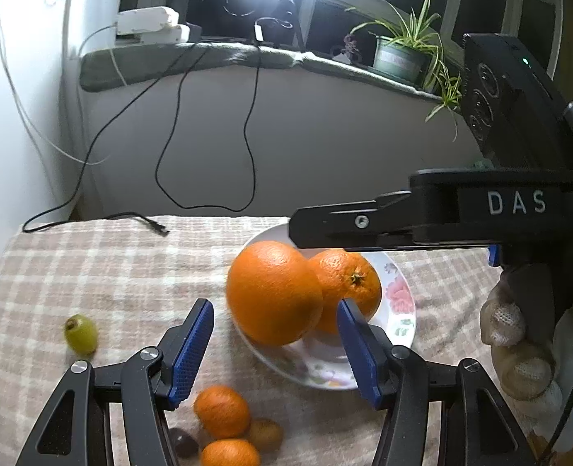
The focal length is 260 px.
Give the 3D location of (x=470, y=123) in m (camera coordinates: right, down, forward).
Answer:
(0.129, -0.076, 0.132)

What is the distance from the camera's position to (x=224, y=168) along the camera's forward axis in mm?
549

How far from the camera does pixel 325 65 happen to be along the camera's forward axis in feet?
1.434

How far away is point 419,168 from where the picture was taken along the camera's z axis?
0.699m

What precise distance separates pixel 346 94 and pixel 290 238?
0.501 m

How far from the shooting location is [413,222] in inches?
2.66

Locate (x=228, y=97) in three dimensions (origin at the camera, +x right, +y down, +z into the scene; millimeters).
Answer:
(-111, -264, 437)

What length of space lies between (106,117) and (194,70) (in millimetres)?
204

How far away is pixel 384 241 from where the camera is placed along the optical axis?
0.090 m

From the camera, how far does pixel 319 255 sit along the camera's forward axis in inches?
8.67

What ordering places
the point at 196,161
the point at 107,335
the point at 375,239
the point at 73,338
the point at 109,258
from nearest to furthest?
1. the point at 375,239
2. the point at 73,338
3. the point at 107,335
4. the point at 109,258
5. the point at 196,161

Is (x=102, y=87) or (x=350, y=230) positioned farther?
(x=102, y=87)

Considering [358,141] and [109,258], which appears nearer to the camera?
[109,258]

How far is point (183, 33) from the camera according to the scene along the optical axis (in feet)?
1.104

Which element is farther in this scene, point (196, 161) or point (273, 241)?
point (196, 161)

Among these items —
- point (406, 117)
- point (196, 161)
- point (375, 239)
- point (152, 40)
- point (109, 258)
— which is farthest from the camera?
point (406, 117)

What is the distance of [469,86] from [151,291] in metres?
0.301

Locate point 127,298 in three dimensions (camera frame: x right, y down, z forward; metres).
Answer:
(-0.149, 0.061, 0.201)

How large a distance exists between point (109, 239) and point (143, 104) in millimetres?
303

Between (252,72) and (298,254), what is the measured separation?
1.340ft

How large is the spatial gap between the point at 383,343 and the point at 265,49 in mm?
503

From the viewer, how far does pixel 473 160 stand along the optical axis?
73.4 cm

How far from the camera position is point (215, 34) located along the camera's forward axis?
419 mm
